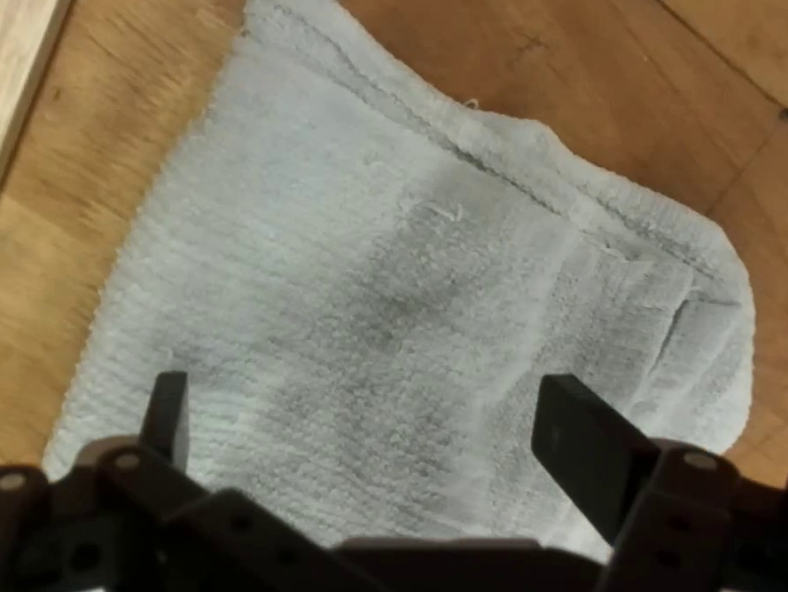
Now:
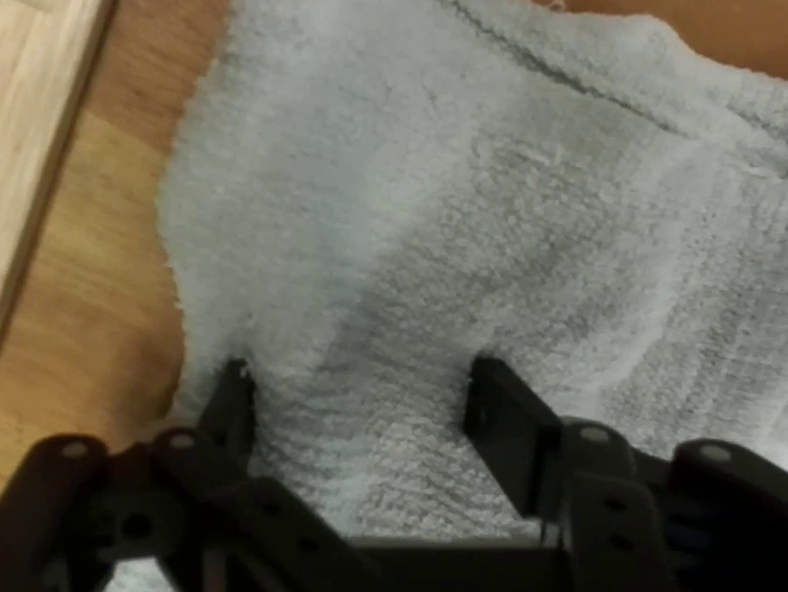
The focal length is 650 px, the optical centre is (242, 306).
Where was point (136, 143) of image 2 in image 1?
[41, 221]
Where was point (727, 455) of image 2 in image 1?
on the gripper
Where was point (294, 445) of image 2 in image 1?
hidden
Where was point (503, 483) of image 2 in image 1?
moved
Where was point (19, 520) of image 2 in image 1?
on the gripper
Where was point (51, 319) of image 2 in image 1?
out of view
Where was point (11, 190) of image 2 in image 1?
out of view
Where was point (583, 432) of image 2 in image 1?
on the gripper
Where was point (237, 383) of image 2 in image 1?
moved
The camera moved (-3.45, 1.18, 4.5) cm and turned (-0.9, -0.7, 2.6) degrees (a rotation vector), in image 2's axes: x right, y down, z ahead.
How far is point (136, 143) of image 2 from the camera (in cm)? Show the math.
Same point in image 1: (41, 221)
Lens distortion: small
Without the rotation = (41, 221) rotated by (0.9, 0.7, -2.6) degrees = (45, 220)
Disparity in x = 45 − 136 = -91 px
Pixels from centre = 45 − 242 = -197 px
Depth = (focal length × move right − pixels from centre × move ahead) ÷ disparity = (650 × (-3.45) − (-197) × 4.5) ÷ (-91) = (-2242.5 − (-886.5)) ÷ (-91) = -1356 ÷ (-91) = 14.9 cm
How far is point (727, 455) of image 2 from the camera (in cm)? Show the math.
Same point in image 1: it moves with the camera, so can't triangulate
Estimated depth ≈ 11.6 cm
